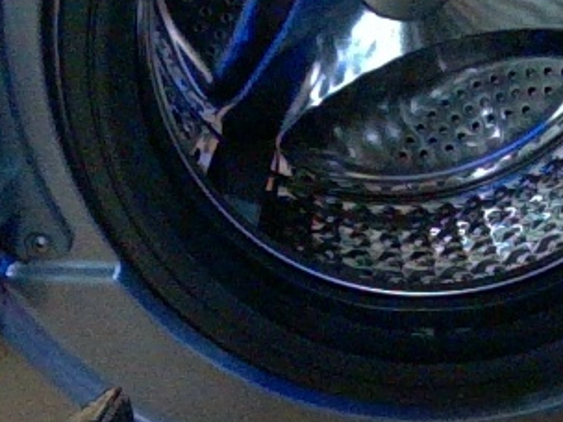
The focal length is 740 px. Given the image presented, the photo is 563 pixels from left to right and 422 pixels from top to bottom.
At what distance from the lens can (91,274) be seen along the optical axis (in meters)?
0.388

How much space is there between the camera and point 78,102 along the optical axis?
34.7cm

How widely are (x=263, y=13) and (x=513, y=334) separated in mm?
442

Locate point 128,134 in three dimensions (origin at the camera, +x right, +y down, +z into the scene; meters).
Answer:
(-0.073, -0.036, 0.371)

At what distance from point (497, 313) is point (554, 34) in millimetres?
414

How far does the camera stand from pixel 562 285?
0.445 metres

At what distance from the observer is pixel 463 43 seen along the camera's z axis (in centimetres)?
76.5

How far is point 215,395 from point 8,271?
130mm

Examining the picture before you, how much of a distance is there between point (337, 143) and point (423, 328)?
0.373 meters

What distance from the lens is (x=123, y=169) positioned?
370 mm

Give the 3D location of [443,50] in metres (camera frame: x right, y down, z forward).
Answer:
(0.168, -0.165, 0.769)

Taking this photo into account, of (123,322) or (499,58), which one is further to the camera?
(499,58)

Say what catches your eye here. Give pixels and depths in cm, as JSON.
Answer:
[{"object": "drum", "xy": [452, 139], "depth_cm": 78.5}]

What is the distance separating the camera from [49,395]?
1.372 feet

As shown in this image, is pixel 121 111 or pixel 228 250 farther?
pixel 228 250

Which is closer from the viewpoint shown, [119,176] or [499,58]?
[119,176]

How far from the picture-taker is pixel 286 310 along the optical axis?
1.423 feet

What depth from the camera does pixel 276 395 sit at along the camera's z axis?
0.420 meters
